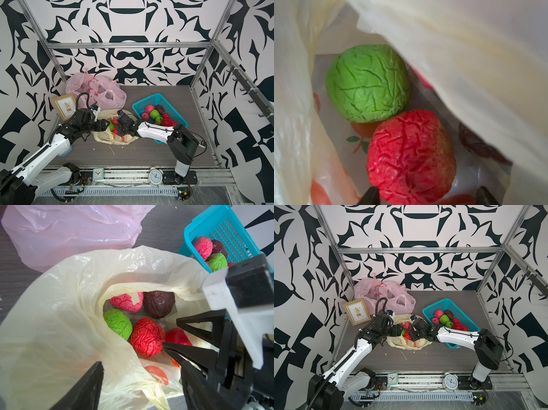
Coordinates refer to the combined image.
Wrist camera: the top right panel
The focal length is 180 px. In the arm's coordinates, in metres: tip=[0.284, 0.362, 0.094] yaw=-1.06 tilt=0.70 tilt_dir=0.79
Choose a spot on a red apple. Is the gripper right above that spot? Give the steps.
Red apple: at (411, 158)
Spot straight below the gripper: (440, 186)
Gap right in the image ≈ -0.016 m
Gap up in the image ≈ 0.016 m
Image right, in the arm's axes = (cos(yaw), sin(yaw)) = (cos(-1.06), sin(-1.06)) = (0.489, -0.872)
Image up, in the arm's axes = (-sin(yaw), cos(yaw)) = (0.872, 0.489)
Move = gap right × image right + gap up × image up = -0.016 × (0.489, -0.872) + 0.016 × (0.872, 0.489) = (0.006, 0.022) m
New position = tip + move = (0.284, 0.362) + (0.006, 0.022) = (0.290, 0.384) m
Distance to move = √(0.006² + 0.022²) = 0.023 m
Lined up (within 0.02 m)? 0.023 ≥ 0.02, so no
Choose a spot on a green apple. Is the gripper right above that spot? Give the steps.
Green apple: at (367, 86)
Spot straight below the gripper: (440, 186)
Gap right in the image ≈ -0.047 m
Gap up in the image ≈ 0.057 m
Image right, in the arm's axes = (cos(yaw), sin(yaw)) = (cos(-1.06), sin(-1.06)) = (0.489, -0.872)
Image up, in the arm's axes = (-sin(yaw), cos(yaw)) = (0.872, 0.489)
Move = gap right × image right + gap up × image up = -0.047 × (0.489, -0.872) + 0.057 × (0.872, 0.489) = (0.027, 0.069) m
New position = tip + move = (0.284, 0.362) + (0.027, 0.069) = (0.311, 0.431) m
Distance to move = √(0.027² + 0.069²) = 0.074 m
Lined up (within 0.02 m)? 0.074 ≥ 0.02, so no
